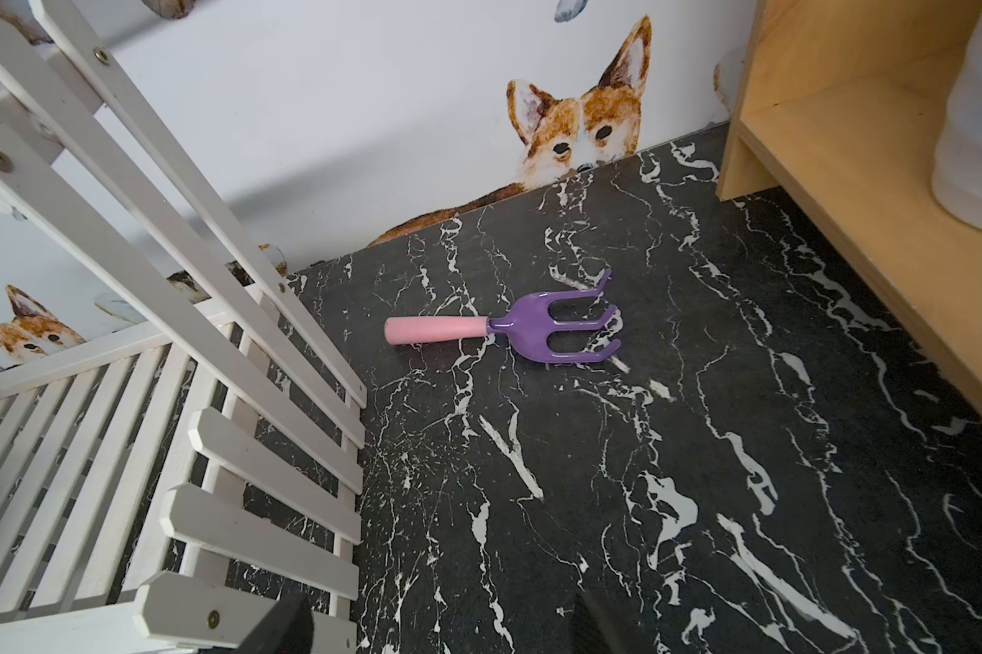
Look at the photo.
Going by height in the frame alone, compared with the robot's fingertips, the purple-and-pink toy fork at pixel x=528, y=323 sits higher.
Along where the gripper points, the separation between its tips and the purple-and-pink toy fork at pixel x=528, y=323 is 28.6 cm.
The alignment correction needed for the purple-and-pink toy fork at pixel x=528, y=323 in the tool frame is 7.3 cm to the right and 3.7 cm down.
